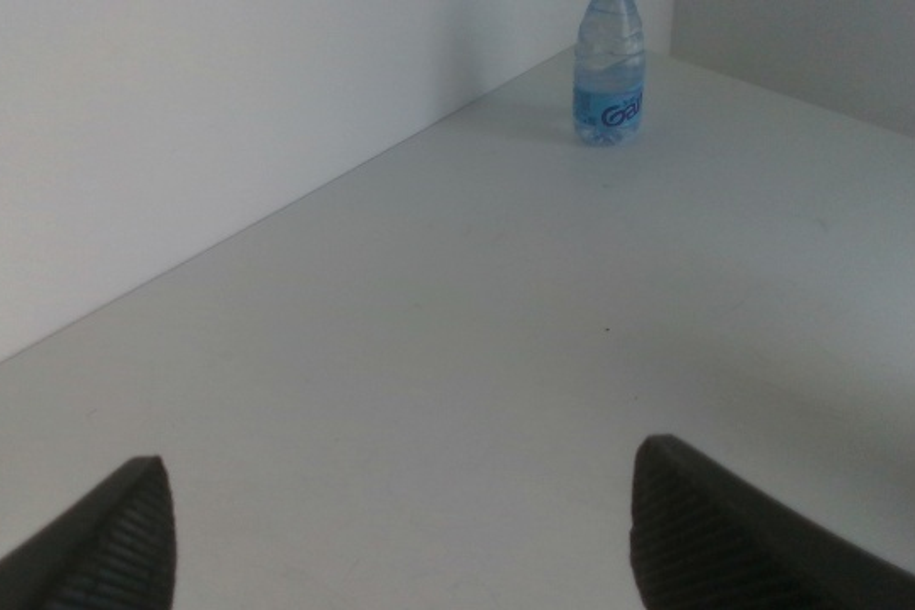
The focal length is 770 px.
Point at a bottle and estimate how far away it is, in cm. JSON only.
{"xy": [609, 66], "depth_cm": 70.7}
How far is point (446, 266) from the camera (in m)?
0.663
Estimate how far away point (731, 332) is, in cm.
55.8
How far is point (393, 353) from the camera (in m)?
0.601
